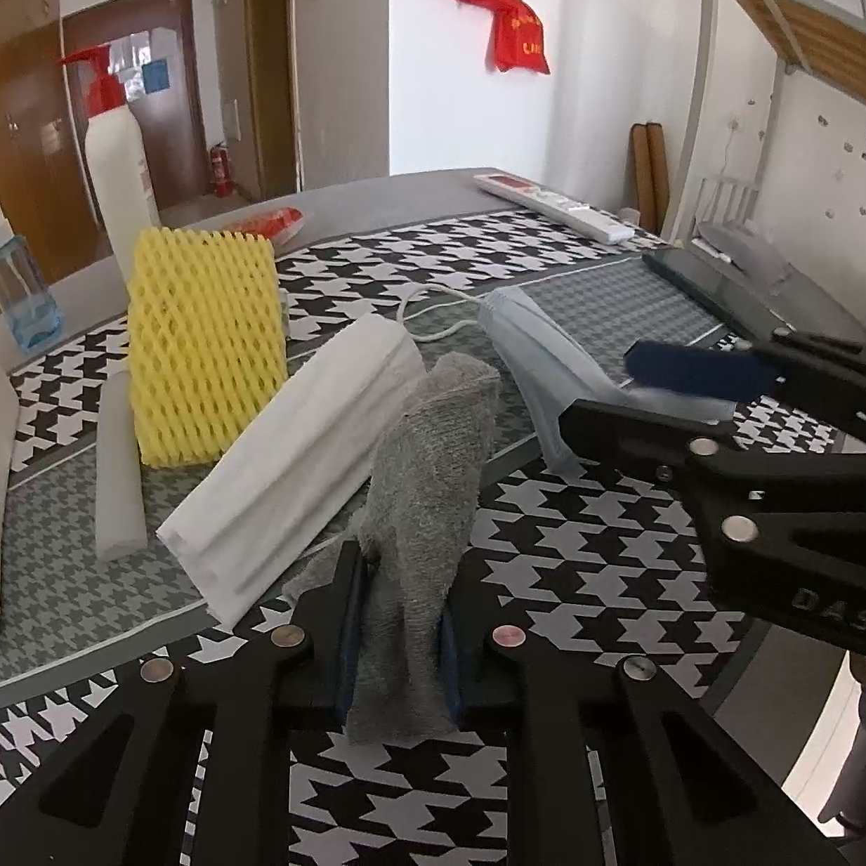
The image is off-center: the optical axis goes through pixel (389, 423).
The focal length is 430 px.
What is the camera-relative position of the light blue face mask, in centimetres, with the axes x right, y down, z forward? [5.9, -2.6, 15.3]
